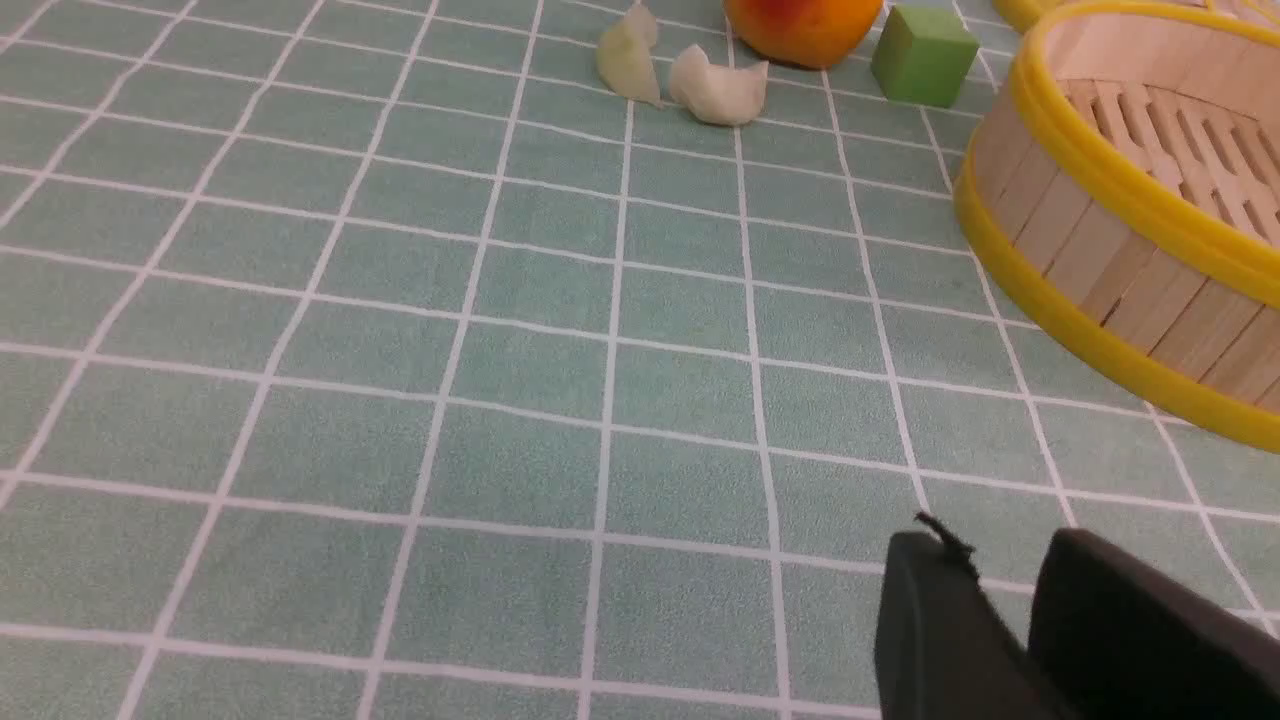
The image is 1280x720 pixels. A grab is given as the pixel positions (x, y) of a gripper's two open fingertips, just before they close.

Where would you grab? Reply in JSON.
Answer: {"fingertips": [[669, 61], [783, 133]]}

